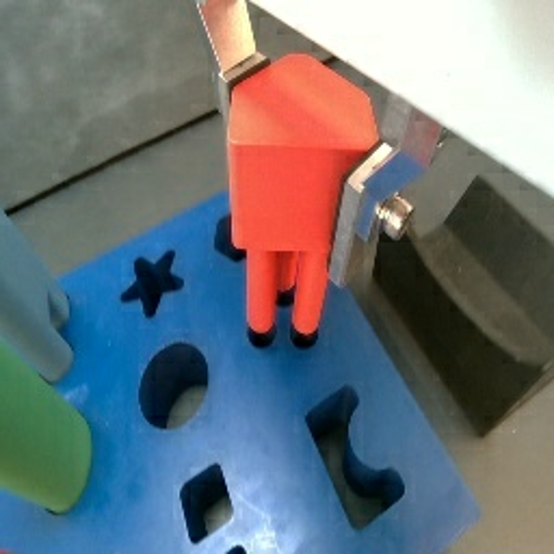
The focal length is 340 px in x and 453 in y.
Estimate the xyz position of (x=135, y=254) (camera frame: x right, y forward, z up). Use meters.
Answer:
(-0.104, 0.259, 0.014)

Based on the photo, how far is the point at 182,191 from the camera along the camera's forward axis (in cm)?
36.4

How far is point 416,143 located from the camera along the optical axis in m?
0.094

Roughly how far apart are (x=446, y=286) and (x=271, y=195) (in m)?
0.140

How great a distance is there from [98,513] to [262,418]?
93 millimetres

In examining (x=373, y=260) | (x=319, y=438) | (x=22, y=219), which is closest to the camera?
(x=319, y=438)

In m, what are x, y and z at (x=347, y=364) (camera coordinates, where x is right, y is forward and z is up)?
(0.046, 0.201, -0.038)

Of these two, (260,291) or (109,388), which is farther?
(109,388)

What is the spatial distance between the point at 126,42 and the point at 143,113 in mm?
61

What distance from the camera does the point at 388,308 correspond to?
0.275 meters

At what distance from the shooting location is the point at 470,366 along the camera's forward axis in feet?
0.688

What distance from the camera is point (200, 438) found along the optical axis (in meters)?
0.189

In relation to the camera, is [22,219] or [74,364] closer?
[74,364]

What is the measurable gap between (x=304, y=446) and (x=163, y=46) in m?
0.376

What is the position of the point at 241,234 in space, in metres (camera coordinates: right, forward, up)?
(-0.012, 0.141, 0.014)

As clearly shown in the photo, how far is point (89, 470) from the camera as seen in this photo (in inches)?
7.31

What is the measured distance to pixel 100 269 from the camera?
0.255m

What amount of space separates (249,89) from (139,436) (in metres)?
0.152

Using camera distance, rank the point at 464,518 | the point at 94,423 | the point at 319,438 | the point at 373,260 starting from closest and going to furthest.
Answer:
1. the point at 464,518
2. the point at 94,423
3. the point at 319,438
4. the point at 373,260

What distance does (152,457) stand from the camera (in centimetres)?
18.6

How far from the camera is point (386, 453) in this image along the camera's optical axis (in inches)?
6.93

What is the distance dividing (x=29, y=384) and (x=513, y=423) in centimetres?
28.3

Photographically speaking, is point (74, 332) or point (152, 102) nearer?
point (74, 332)
